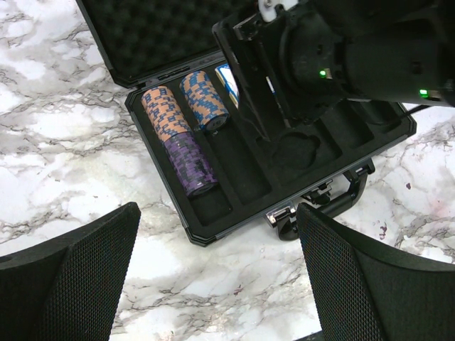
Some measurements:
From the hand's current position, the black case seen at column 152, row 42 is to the left.
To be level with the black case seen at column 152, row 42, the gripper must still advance 26.9 centimetres.
